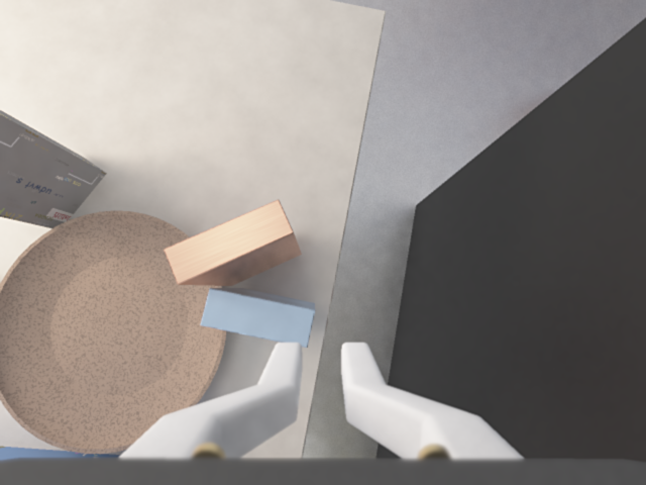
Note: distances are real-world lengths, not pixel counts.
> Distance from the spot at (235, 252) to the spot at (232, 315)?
Approx. 2.3 in
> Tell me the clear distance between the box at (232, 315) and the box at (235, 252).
Approx. 0.3 in
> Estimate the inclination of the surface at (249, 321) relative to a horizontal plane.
Approx. 0°
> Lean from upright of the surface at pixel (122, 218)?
Approx. 52°
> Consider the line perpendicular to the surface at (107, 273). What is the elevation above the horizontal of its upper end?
Approx. 90°
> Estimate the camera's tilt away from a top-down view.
Approx. 8°
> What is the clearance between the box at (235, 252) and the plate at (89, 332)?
Approx. 0.2 in
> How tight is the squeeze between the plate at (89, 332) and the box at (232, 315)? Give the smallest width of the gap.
Approx. 0.3 in
